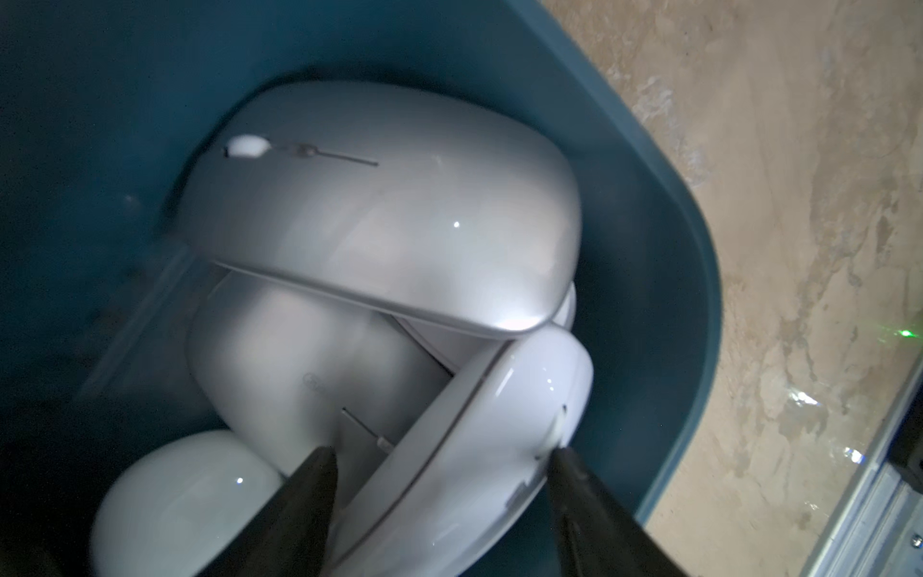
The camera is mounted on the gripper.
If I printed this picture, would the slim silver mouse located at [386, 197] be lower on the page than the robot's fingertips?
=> No.
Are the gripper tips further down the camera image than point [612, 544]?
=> No.
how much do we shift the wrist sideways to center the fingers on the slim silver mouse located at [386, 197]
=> 1.3 centimeters to the left.
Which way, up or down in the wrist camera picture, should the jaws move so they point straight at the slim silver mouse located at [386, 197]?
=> Up.
